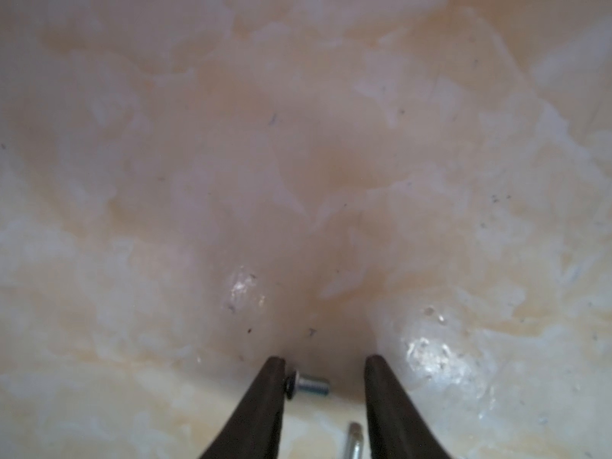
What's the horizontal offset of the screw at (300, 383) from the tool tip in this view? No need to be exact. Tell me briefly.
8mm left, more or less.

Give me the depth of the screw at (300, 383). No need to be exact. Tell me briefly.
It's 100mm away.

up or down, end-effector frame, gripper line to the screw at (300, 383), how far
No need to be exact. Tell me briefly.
You need 8mm down.

